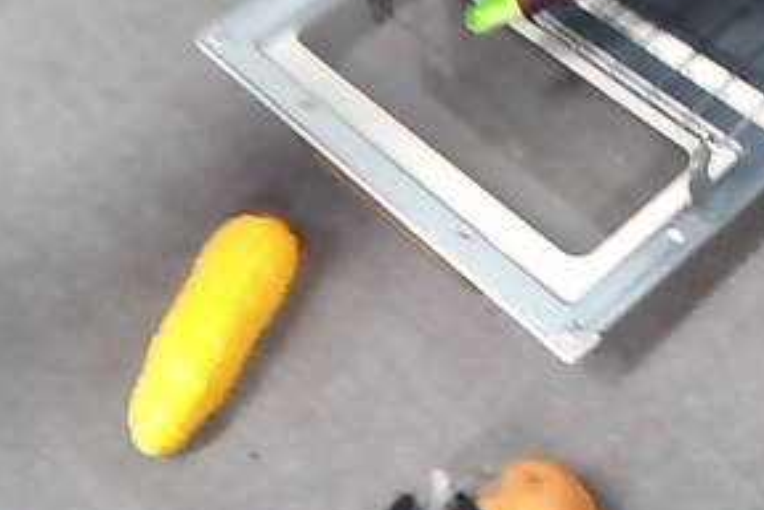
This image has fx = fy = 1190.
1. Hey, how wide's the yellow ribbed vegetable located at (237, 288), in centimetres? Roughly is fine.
5
